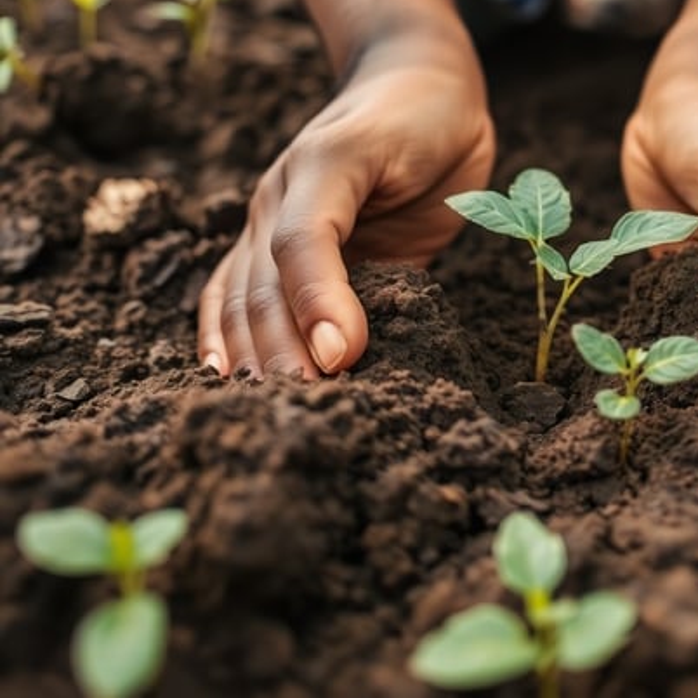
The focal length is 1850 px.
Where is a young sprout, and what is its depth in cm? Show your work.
Position in the image: (553, 219)
Endpoints: (447, 202), (684, 238)
Size in pixels = sqrt((684 - 447)^2 + (238 - 202)^2) = 240 px
Physical size: about 8.5 cm
Depth = focal length * physical size / size in pixels = 1850 * 8.5 / 240 = 65.5 cm
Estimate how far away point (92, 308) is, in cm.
74.2
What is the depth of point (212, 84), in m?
0.958
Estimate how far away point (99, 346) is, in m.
0.716
